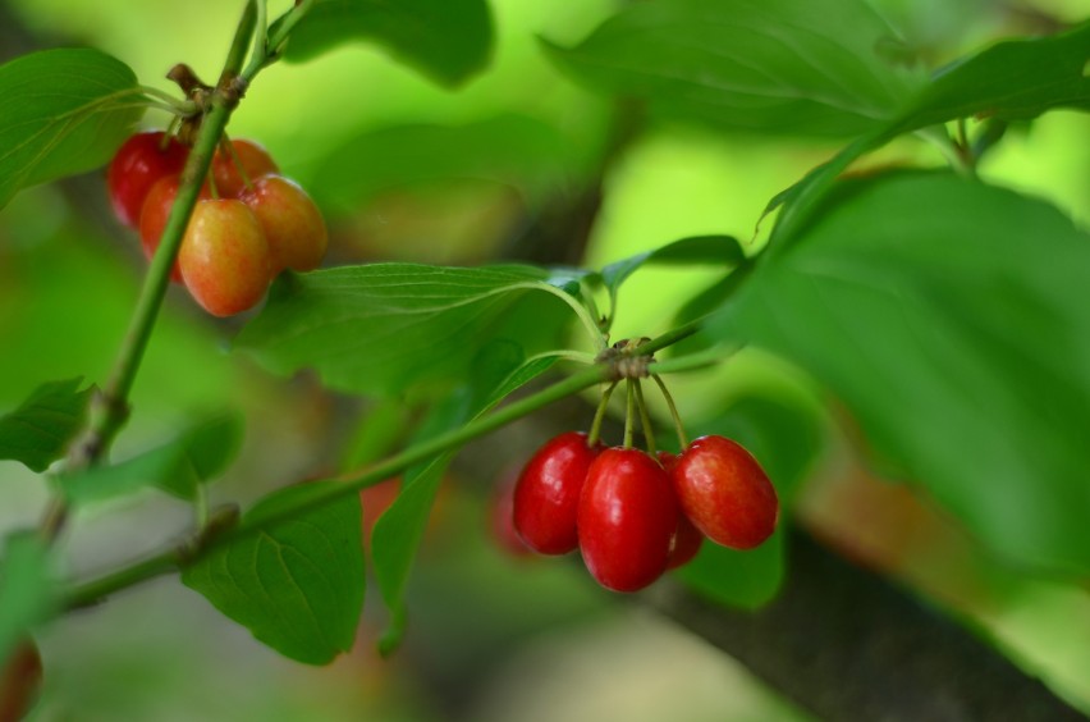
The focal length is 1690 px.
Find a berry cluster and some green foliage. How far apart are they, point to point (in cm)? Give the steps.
Berry cluster: at (640, 506), depth: about 18.5 cm
Green foliage: at (401, 323), depth: about 21.3 cm
Difference across the image: about 3.5 cm
Depth difference = 21.3 - 18.5 = 2.8 cm
Distance = sqrt(difference across the image^2 + depth difference^2) = sqrt(3.5^2 + 2.8^2) = 4.5 cm
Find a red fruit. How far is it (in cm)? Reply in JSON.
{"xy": [626, 520], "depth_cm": 18.4}
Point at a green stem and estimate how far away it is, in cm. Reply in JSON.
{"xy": [645, 417], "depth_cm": 19.3}
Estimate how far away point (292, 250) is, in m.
0.20
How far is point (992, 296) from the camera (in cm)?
16.2
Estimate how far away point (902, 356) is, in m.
0.16
